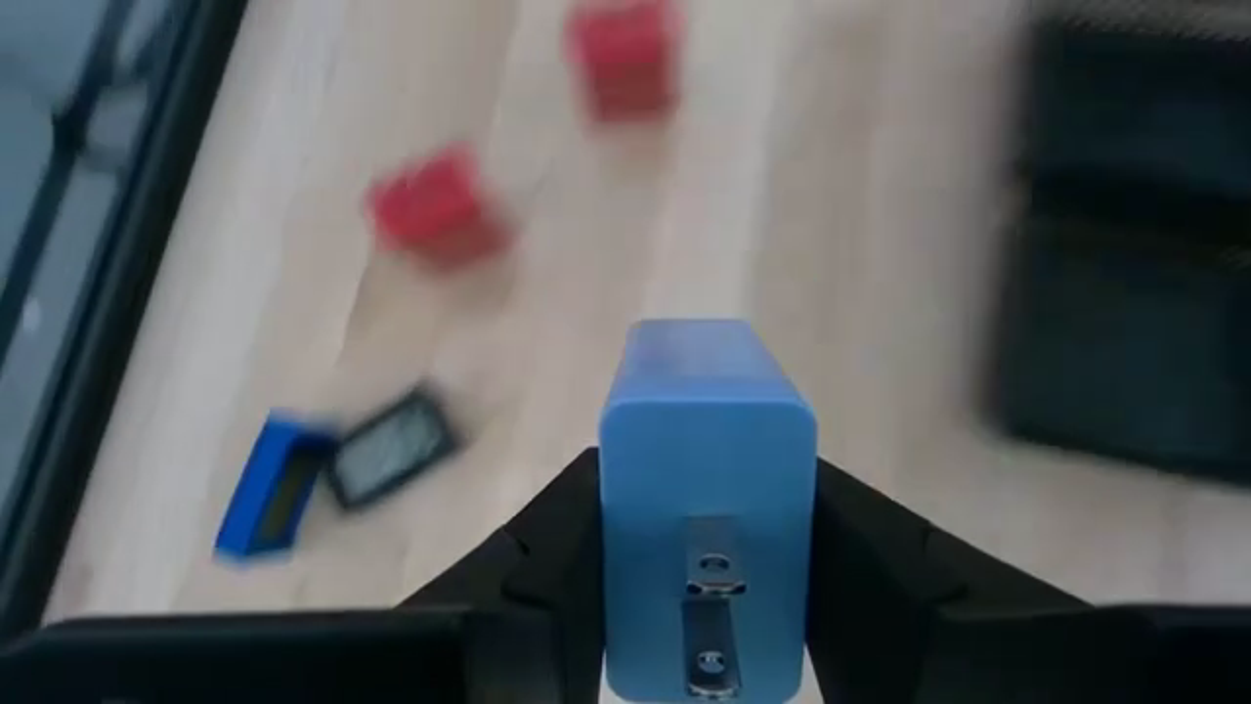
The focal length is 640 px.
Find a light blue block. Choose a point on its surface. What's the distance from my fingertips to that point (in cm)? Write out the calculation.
Where the fingertips would meet: pixel (689, 469), depth: about 11.0 cm
Light blue block: pixel (708, 491), depth: about 8.1 cm
Forward = object depth - fingertip depth = 8.1 - 11.0 = -2.9 cm
Right of the fingertips: about 0.0 cm
Down from the fingertips: about -0.2 cm
Distance = sqrt(forward^2 + right^2 + down^2) = sqrt((-2.9)^2 + 0.0^2 + (-0.2)^2) = 2.9 cm
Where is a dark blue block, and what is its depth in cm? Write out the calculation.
Pixel: (276, 485)
Opposite edges: (244, 558), (304, 426)
Size in the image = sqrt((304 - 244)^2 + (558 - 426)^2) = 145 px
Physical size: about 5.9 cm
Distance from the camera = focal length * physical size / size in the image = 640 * 5.9 / 145 = 26.0 cm
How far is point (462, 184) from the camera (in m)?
0.265
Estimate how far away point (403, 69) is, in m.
0.340
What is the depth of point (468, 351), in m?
0.306
